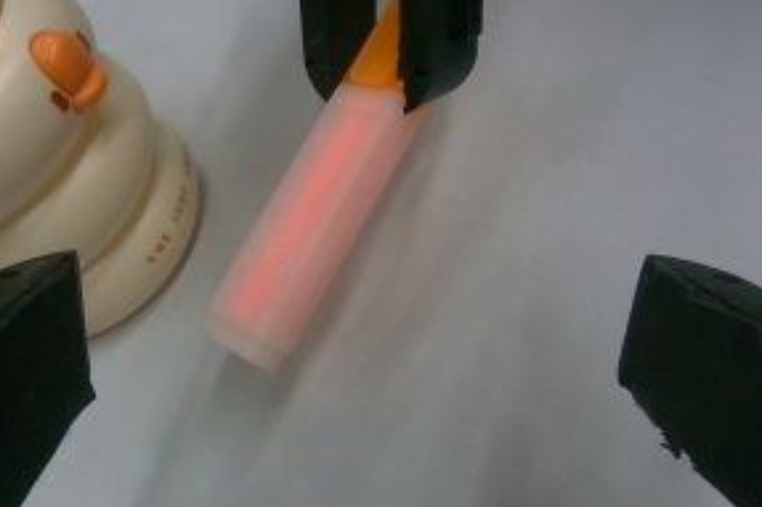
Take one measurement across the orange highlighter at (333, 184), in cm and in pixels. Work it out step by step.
True size ≈ 2.5 cm
Edges: (293, 161), (372, 206)
Apparent size = √((372 − 293)² + (206 − 161)²) = 91 px
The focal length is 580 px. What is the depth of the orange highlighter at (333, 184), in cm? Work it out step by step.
Depth = focal length × true size / apparent size = 580 × 2.5 / 91 = 15.9 cm
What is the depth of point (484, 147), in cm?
20.0
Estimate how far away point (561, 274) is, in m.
0.17
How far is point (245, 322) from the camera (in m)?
0.15
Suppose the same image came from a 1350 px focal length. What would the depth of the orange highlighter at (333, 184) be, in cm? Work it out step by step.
Depth = focal length × true size / apparent size = 1350 × 2.5 / 91 = 37.1 cm
